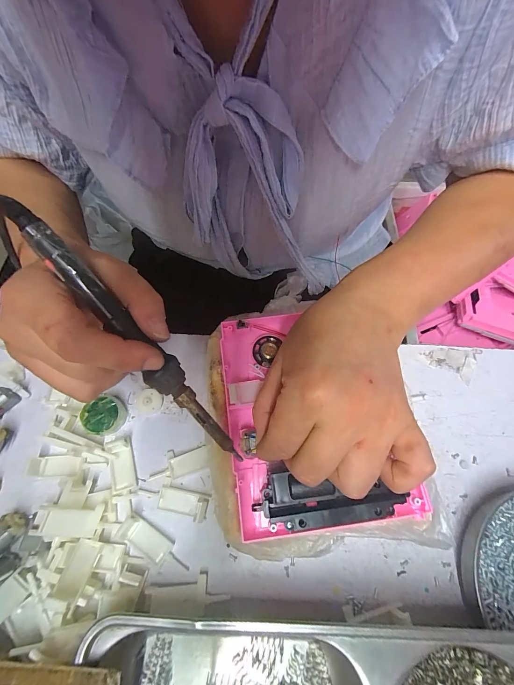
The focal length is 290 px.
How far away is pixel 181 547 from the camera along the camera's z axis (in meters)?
0.23

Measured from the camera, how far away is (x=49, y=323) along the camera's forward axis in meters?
0.14

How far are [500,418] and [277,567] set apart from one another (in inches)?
9.24

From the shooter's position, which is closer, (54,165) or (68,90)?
(68,90)

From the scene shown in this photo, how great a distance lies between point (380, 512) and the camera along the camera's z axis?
19.1 centimetres

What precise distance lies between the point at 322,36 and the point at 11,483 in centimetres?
37.4

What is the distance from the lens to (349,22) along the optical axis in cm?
14.7

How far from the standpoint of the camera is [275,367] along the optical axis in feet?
0.63

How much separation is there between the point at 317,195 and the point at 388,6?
0.316ft

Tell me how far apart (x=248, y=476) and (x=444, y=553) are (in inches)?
6.44

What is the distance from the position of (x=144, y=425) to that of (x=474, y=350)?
32.6 cm

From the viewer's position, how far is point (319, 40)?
152 millimetres

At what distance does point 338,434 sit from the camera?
0.492ft

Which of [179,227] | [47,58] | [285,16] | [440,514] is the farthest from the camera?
[179,227]

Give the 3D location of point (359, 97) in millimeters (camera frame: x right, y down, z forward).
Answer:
(60, -143, 171)

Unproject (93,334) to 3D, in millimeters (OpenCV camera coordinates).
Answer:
(-80, -4, 142)

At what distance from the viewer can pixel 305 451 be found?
15.9 cm

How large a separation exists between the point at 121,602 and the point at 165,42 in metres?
0.34

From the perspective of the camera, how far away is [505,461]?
25.2 cm

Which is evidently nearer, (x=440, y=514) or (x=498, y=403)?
(x=440, y=514)

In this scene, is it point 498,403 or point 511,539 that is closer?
point 511,539

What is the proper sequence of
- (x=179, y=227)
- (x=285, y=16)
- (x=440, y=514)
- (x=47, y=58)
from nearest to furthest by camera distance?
(x=285, y=16), (x=47, y=58), (x=440, y=514), (x=179, y=227)

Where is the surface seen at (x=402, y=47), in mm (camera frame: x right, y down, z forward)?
(78, -159, 157)
